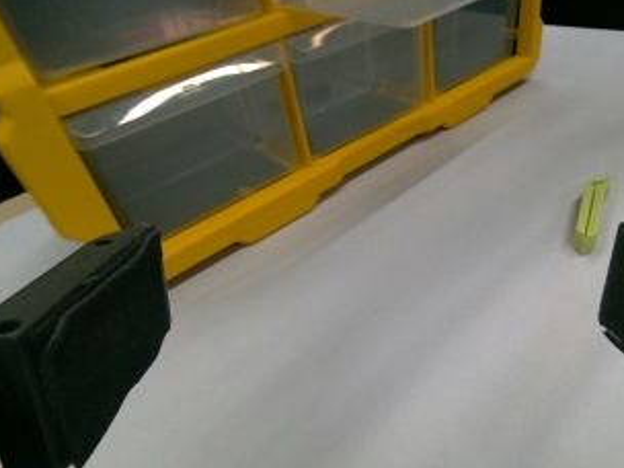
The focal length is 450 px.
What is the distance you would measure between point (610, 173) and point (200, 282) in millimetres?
264

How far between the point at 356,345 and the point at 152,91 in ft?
0.507

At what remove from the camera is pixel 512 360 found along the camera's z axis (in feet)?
0.592

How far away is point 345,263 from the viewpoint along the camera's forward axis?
9.90 inches

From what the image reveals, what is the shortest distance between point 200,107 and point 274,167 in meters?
0.060

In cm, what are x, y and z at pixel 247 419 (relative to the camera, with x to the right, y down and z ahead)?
(-2.6, 7.7, 18.5)

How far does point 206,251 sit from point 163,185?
44mm

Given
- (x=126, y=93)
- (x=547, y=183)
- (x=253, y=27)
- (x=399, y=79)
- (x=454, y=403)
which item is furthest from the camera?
(x=399, y=79)

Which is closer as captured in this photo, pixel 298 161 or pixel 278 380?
pixel 278 380

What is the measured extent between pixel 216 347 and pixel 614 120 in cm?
33.0

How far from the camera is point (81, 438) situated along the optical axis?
0.220 feet

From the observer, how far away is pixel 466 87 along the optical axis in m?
0.356

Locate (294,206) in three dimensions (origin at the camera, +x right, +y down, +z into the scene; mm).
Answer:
(-11, -18, 290)

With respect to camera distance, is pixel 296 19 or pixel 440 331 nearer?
pixel 440 331

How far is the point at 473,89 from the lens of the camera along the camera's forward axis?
355 millimetres

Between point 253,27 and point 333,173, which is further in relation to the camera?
point 333,173

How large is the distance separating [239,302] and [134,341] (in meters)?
0.165

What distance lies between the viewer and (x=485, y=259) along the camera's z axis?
0.757 ft

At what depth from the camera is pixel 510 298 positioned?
0.677ft

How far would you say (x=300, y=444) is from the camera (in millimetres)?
171

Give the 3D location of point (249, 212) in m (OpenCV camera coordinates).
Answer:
(-0.037, -0.013, 0.271)

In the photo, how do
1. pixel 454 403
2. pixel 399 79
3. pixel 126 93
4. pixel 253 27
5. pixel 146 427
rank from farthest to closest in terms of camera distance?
pixel 399 79 > pixel 253 27 > pixel 126 93 > pixel 146 427 > pixel 454 403

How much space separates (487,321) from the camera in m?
0.199
